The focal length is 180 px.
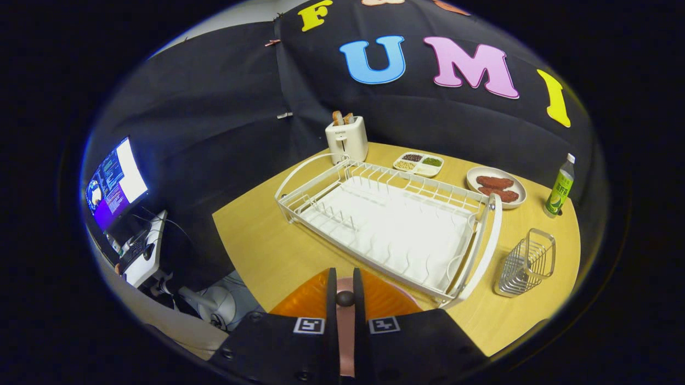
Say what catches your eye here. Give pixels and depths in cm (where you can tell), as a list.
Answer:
- wire basket (526, 264)
- pink spoon (346, 323)
- green bottle (559, 187)
- dish rack (392, 225): 35.3 cm
- plate (512, 198)
- toaster (346, 139): 57.2 cm

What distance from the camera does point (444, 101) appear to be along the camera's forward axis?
1.810ft

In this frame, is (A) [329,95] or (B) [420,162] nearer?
(B) [420,162]

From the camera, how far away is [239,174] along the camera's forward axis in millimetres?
934

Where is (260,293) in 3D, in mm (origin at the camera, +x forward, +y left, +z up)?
(260, 155, -213)

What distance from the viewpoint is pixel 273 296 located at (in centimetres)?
25.3

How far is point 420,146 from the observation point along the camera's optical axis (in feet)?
2.444

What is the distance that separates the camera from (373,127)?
33.10 inches

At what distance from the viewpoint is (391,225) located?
1.159 feet

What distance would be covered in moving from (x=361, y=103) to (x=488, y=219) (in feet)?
2.587

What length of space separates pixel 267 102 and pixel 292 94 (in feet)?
0.554

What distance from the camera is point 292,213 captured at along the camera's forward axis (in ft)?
1.239

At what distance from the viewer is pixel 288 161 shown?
113.0 cm

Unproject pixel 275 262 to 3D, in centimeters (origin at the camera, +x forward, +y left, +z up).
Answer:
(32.6, 14.0, -16.3)

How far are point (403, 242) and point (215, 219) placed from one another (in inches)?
23.32

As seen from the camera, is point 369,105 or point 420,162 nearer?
point 420,162

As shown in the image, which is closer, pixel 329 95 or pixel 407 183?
pixel 407 183

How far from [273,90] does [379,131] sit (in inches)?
28.33
